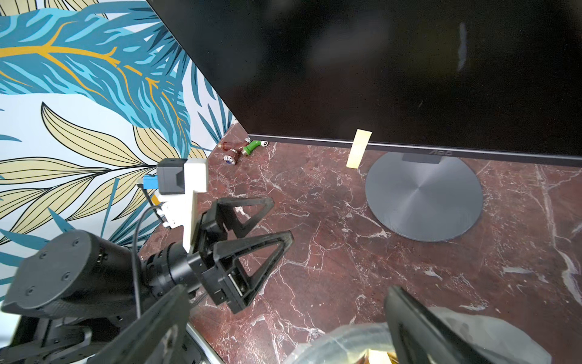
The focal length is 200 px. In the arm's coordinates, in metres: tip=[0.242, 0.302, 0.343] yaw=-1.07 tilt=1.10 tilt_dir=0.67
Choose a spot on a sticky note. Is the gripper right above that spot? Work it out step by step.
Sticky note: at (362, 135)
Where the gripper would land: (347, 322)
Offset right in the image ≈ 0.068 m
Offset up in the image ≈ 0.198 m
Image right, in the arm's axes = (cos(yaw), sin(yaw)) = (cos(-1.07), sin(-1.07)) = (0.480, -0.877)
Image up, in the arm's axes = (-sin(yaw), cos(yaw)) = (0.877, 0.480)
Move = offset right × image right + offset up × image up = 0.068 × (0.480, -0.877) + 0.198 × (0.877, 0.480) = (0.206, 0.035) m
Goal = tip + move = (0.242, 0.302) + (0.206, 0.035) = (0.448, 0.337) m
Length of the move = √(0.206² + 0.035²) = 0.209 m
Lined up (within 0.02 m)? 0.209 ≥ 0.02, so no
